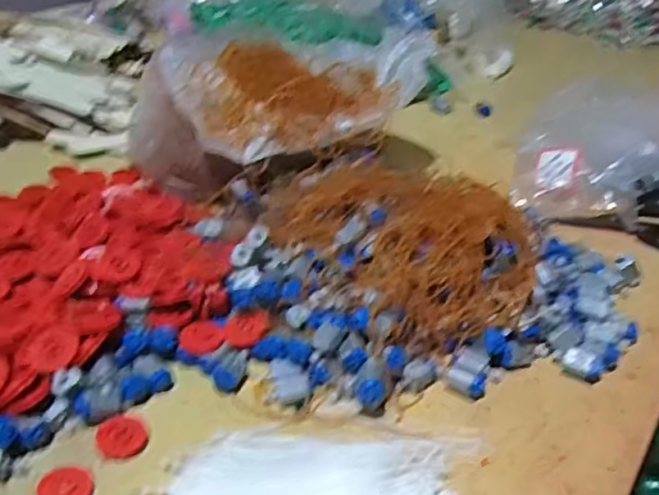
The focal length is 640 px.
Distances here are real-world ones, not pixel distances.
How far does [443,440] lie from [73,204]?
1.398 ft

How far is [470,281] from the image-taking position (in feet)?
1.589

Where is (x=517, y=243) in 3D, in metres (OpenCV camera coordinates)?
(0.146, -0.003, 0.493)

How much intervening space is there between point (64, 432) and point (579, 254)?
447 millimetres

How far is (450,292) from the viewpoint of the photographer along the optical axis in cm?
48.5

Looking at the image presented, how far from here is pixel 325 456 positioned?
40.6cm

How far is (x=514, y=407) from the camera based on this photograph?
455 millimetres

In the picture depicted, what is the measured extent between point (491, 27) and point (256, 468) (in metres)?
0.894

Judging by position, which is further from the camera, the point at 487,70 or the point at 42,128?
the point at 487,70

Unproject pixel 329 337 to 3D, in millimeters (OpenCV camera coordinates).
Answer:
(0, 64, 450)

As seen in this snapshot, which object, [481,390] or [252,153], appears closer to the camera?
[481,390]

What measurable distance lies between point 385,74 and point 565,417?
1.195 feet

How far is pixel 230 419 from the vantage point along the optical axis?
43.8 centimetres

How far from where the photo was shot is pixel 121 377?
0.437 metres

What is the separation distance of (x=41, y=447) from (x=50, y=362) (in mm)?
54

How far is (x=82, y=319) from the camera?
0.460 m

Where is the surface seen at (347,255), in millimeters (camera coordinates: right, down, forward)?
(14, 6, 506)

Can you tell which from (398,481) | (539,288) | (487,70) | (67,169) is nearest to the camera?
(398,481)

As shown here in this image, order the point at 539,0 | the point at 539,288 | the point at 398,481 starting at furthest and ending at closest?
the point at 539,0
the point at 539,288
the point at 398,481

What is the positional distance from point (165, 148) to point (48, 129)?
7.95 inches

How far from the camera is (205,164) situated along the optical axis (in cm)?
63.9

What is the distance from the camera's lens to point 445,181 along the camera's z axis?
57.0cm

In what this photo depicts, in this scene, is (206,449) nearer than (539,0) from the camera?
Yes
